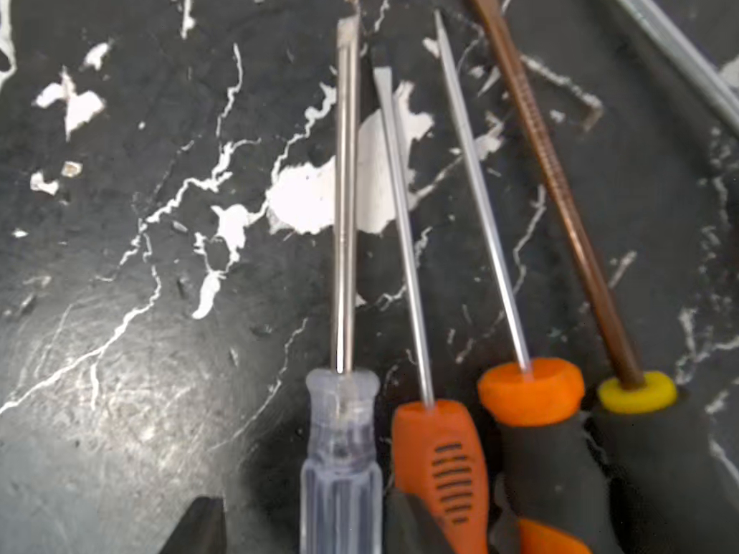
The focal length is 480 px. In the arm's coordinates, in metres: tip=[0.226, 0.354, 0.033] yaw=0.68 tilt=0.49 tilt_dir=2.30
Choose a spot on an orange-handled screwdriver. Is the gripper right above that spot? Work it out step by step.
Orange-handled screwdriver: at (442, 457)
Where the gripper would land: (313, 492)
Error right in the picture ≈ 0.026 m
Error up in the picture ≈ 0.012 m
Picture right, in the arm's axes = (cos(yaw), sin(yaw)) = (cos(0.68), sin(0.68)) = (0.778, 0.629)
Picture up, in the arm's axes = (-sin(yaw), cos(yaw)) = (-0.629, 0.778)
Move = error right · picture right + error up · picture up = 0.026 · (0.778, 0.629) + 0.012 · (-0.629, 0.778) = (0.013, 0.026) m
New position = tip + move = (0.226, 0.354) + (0.013, 0.026) = (0.239, 0.380) m
Length of the move = √(0.013² + 0.026²) = 0.029 m
Lined up (within 0.02 m)? 0.029 ≥ 0.02, so no
